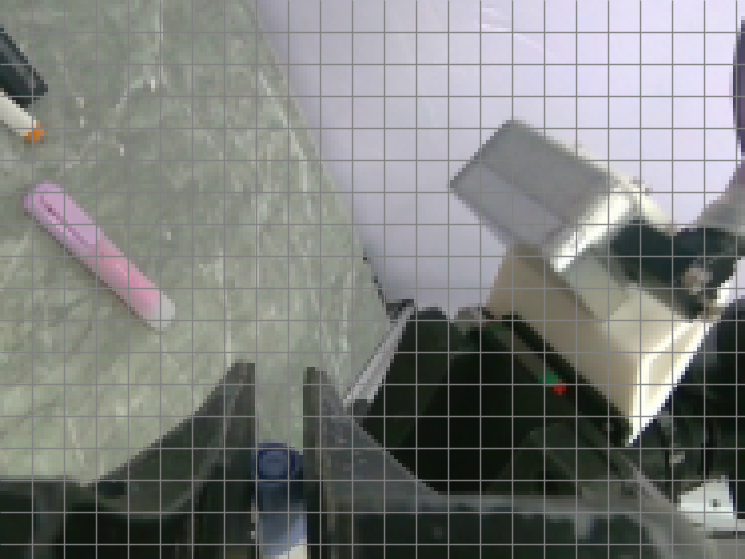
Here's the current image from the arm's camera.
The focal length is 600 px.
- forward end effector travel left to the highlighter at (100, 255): 17.6 cm
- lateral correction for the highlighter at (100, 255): Left
